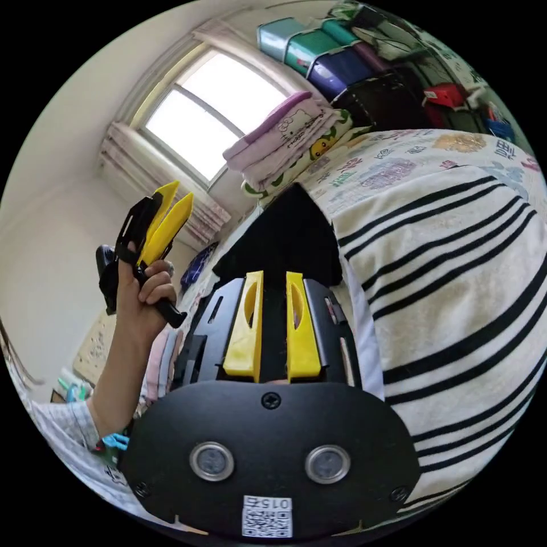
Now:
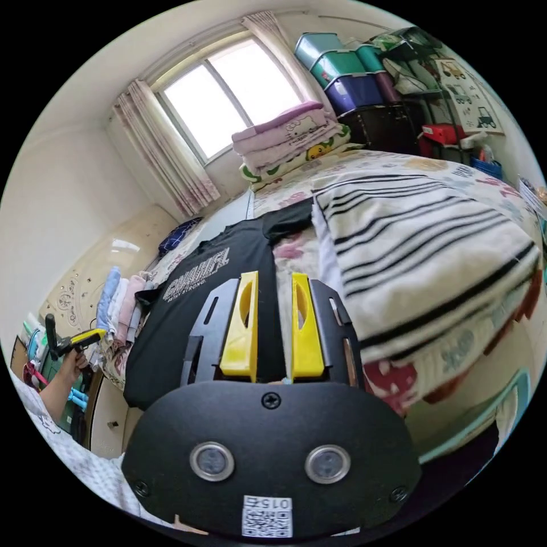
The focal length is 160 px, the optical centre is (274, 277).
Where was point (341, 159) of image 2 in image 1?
[351, 149]
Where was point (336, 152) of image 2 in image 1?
[343, 143]
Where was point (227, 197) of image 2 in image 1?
[238, 216]
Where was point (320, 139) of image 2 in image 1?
[321, 132]
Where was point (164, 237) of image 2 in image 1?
[184, 270]
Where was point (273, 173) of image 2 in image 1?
[278, 183]
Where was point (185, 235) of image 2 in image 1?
[204, 265]
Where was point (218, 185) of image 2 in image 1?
[226, 206]
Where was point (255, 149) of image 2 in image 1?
[252, 161]
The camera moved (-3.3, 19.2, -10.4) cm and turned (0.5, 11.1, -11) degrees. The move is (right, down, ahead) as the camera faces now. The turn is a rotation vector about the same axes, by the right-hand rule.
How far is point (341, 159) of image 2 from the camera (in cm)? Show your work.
Same point in image 1: (351, 149)
Lens distortion: too large to triangulate
Depth ≈ 92.6 cm
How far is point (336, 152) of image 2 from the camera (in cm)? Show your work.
Same point in image 1: (343, 143)
Lens distortion: too large to triangulate
Depth ≈ 105.6 cm
